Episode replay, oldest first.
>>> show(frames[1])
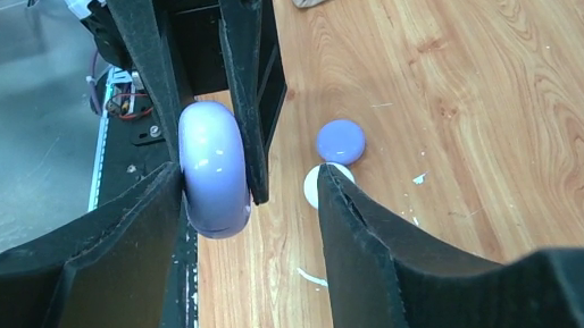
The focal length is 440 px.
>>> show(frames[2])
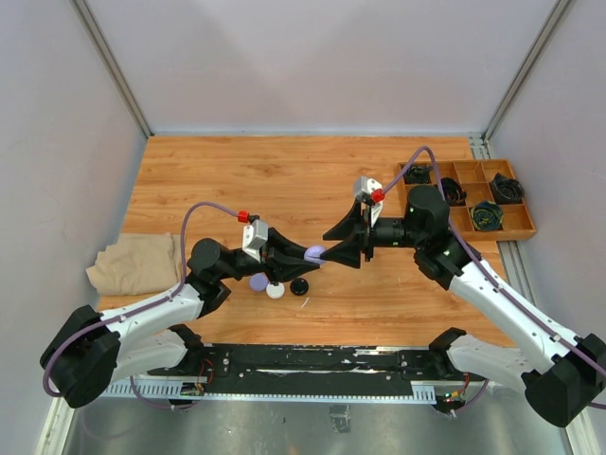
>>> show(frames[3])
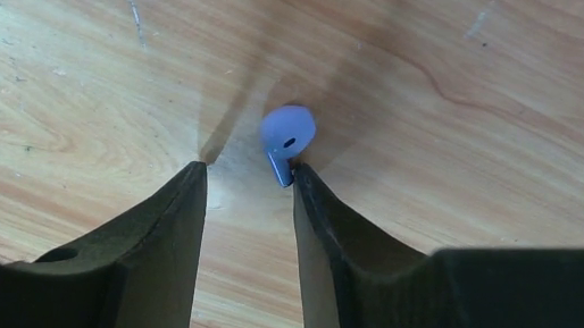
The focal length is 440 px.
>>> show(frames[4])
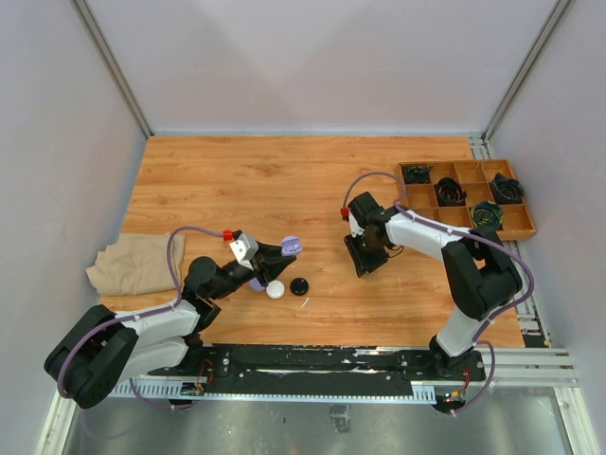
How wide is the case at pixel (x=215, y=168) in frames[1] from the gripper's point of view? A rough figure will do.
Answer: 2 cm
